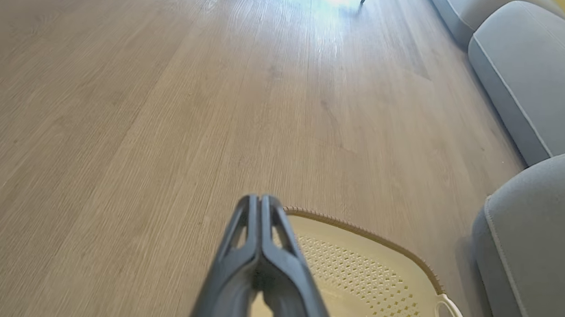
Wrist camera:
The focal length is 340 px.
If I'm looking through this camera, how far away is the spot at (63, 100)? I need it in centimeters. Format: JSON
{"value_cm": 64.3}
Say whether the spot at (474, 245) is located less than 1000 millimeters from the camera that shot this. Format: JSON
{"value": true}
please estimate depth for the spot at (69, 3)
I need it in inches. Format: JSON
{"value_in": 33.1}
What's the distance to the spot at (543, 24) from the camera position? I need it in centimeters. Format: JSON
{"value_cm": 129.9}
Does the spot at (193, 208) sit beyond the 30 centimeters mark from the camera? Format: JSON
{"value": true}
